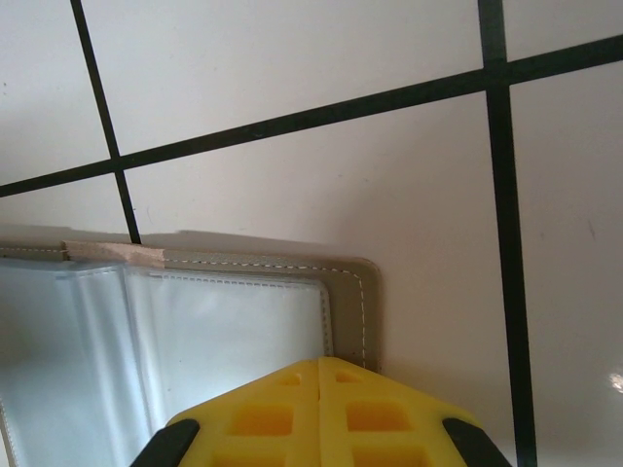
camera depth of the spot at pixel [385, 260]	8.5 cm
the spot at pixel [605, 403] camera depth	7.4 cm
the spot at pixel [542, 162] distance from viewpoint	6.9 cm
sensor-to-spot at pixel [58, 208] distance	12.6 cm
range the spot at pixel [58, 208] to the spot at pixel [421, 290]	11.7 cm
straight-line distance the spot at pixel [542, 162] to the spot at pixel [139, 128]	9.7 cm
real distance the spot at pixel [385, 260] to the spot at pixel [394, 256]	0.2 cm
